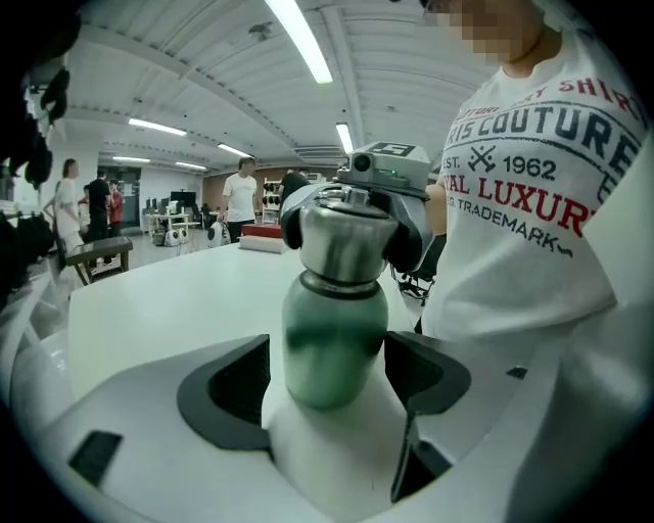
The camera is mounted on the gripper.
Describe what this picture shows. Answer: A wide-angle view from a gripper shows a green container with a metallic top at a pale table, with a robotic device behind it, a person standing close by on the right, and several other people in the large room beyond.
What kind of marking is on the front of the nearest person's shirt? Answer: Printed lettering in red and dark grey
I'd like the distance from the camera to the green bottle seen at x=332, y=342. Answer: 65 millimetres.
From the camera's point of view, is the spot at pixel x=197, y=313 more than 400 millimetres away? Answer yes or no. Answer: No.
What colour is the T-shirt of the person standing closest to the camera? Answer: White
